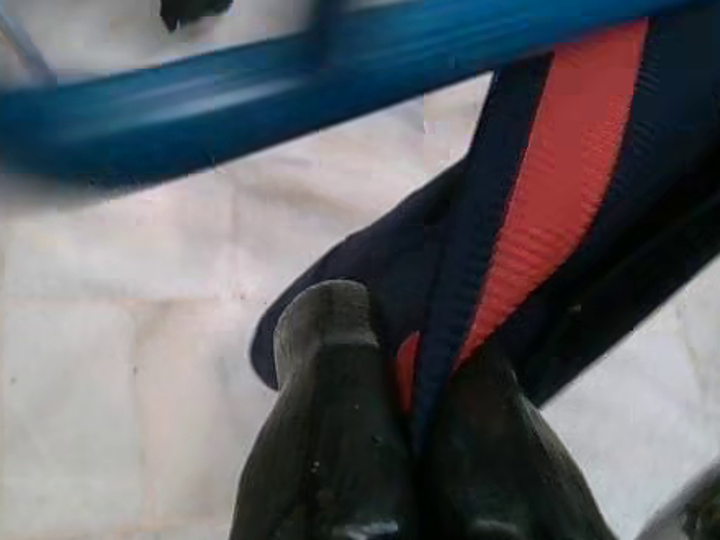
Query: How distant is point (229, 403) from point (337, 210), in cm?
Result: approximately 30.2 centimetres
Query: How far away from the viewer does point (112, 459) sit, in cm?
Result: approximately 71.0 centimetres
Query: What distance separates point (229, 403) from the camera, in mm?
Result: approximately 764 millimetres
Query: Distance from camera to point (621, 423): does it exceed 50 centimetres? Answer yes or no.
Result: yes
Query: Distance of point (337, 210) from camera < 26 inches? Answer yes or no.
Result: no
